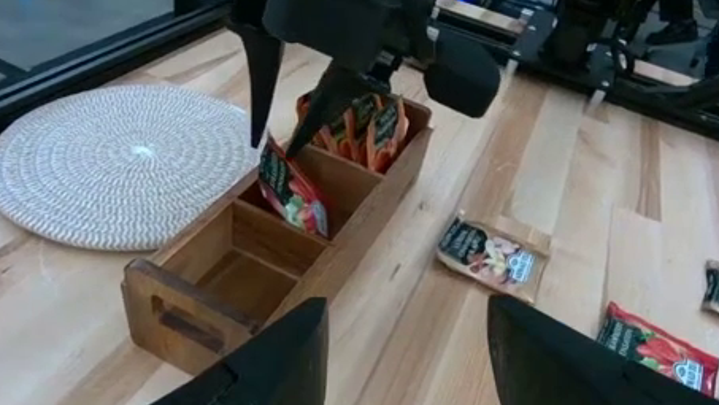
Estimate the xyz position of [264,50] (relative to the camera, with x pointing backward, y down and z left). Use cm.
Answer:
(-26.2, -7.6, 4.7)

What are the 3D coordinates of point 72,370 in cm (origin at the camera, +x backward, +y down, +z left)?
(-25.5, 8.5, 14.5)

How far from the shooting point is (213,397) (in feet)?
0.208

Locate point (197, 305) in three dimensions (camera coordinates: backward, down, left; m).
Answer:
(-0.231, 0.047, 0.073)

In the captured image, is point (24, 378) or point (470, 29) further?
point (470, 29)

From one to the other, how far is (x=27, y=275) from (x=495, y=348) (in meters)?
0.295

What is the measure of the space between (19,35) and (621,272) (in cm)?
250.4

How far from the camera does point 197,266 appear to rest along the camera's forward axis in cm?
29.2

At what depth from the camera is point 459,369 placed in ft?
0.969

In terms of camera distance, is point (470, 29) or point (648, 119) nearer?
point (648, 119)

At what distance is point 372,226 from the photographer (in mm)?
343

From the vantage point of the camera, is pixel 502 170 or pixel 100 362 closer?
pixel 100 362

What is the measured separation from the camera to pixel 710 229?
1.503 feet

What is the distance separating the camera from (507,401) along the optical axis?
0.091m

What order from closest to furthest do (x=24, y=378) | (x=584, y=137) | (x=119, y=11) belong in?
1. (x=24, y=378)
2. (x=584, y=137)
3. (x=119, y=11)

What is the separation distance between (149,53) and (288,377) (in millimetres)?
512

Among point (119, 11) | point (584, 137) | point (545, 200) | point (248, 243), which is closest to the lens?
point (248, 243)

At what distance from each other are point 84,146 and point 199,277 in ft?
0.531

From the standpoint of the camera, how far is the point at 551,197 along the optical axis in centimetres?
45.3

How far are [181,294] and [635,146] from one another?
0.515 metres

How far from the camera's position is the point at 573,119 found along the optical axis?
58.3 centimetres

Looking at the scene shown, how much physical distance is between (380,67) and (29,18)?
8.572 ft

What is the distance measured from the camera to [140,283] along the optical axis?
9.44 inches
